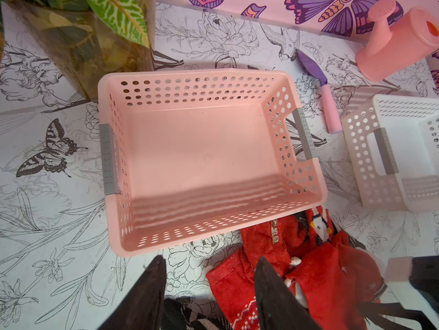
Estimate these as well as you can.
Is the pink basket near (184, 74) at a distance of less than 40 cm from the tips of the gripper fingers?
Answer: yes
